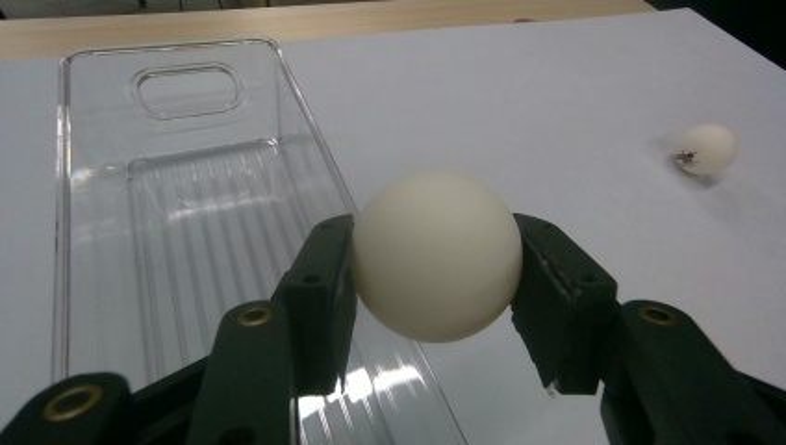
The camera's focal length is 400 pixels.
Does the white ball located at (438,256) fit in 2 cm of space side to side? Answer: No.
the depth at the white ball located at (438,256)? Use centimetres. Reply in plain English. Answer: Roughly 6.9 cm.
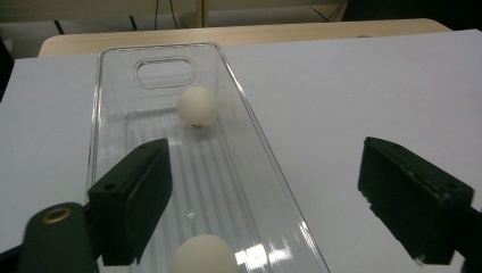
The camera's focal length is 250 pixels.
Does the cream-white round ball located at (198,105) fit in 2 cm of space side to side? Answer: No.
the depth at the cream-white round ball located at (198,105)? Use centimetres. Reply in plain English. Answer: Roughly 22.6 cm.
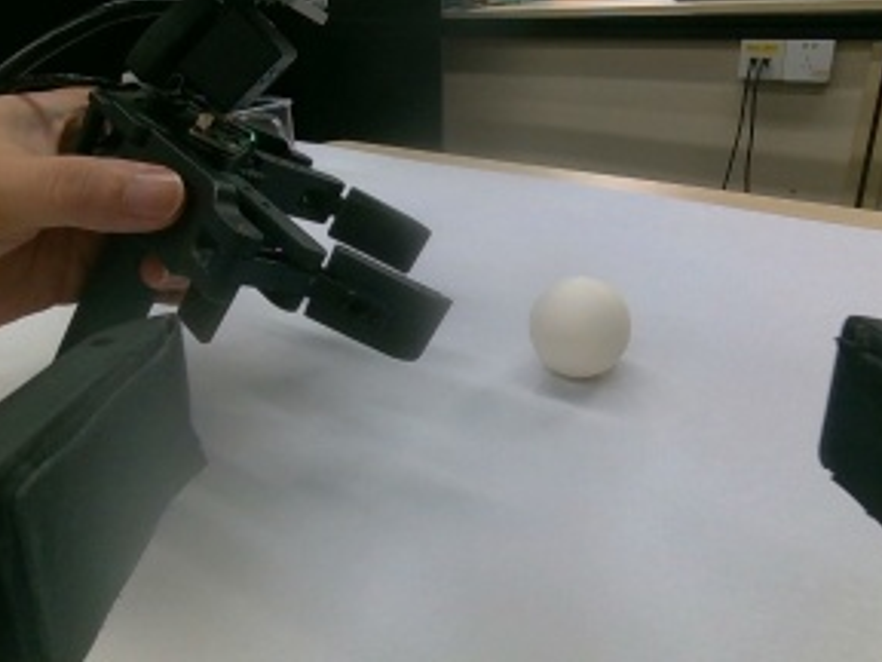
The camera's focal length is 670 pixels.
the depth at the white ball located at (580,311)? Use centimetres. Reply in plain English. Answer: Roughly 25.1 cm.
